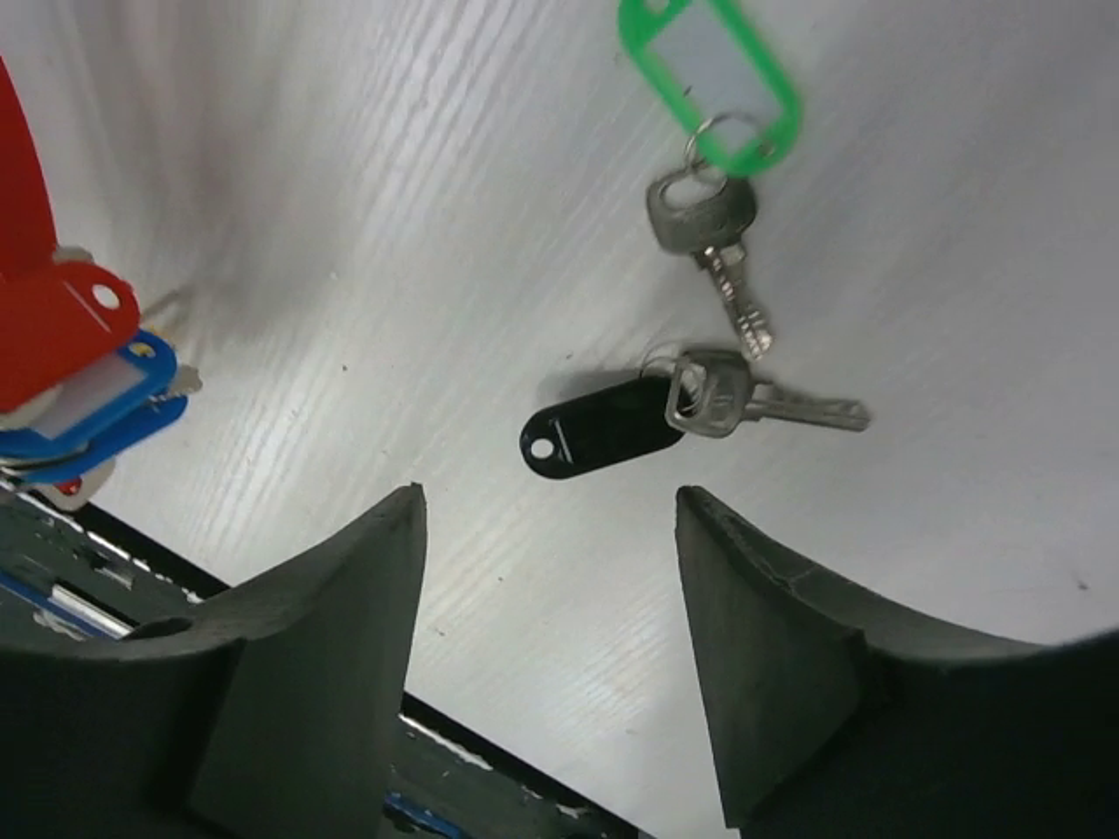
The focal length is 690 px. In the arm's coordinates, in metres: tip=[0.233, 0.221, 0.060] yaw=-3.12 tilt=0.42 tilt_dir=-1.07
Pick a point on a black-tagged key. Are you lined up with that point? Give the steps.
Black-tagged key: pixel (604, 425)
Spot straight below the gripper: (582, 410)
Gap right in the picture ≈ 0.006 m
Gap up in the picture ≈ -0.004 m
Picture right, in the arm's axes = (cos(yaw), sin(yaw)) = (cos(-3.12), sin(-3.12)) = (-1.000, -0.022)
Picture up, in the arm's axes = (-sin(yaw), cos(yaw)) = (0.022, -1.000)
Move = gap right · picture right + gap up · picture up = 0.006 · (-1.000, -0.022) + (-0.004) · (0.022, -1.000) = (-0.006, 0.004) m
Target = tip + move = (0.233, 0.221) + (-0.006, 0.004) = (0.227, 0.225) m
Length of the move = √((-0.006)² + 0.004²) = 0.007 m
Lined up (within 0.02 m)? 0.007 < 0.02, so yes
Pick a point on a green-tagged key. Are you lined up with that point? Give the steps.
Green-tagged key: pixel (708, 79)
Spot straight below the gripper: (582, 410)
Gap right in the picture ≈ 0.025 m
Gap up in the picture ≈ 0.080 m
Picture right, in the arm's axes = (cos(yaw), sin(yaw)) = (cos(-3.12), sin(-3.12)) = (-1.000, -0.022)
Picture up, in the arm's axes = (-sin(yaw), cos(yaw)) = (0.022, -1.000)
Move = gap right · picture right + gap up · picture up = 0.025 · (-1.000, -0.022) + 0.080 · (0.022, -1.000) = (-0.023, -0.081) m
Target = tip + move = (0.233, 0.221) + (-0.023, -0.081) = (0.210, 0.140) m
Length of the move = √((-0.023)² + (-0.081)²) = 0.084 m
Lined up (within 0.02 m)? 0.084 ≥ 0.02, so no
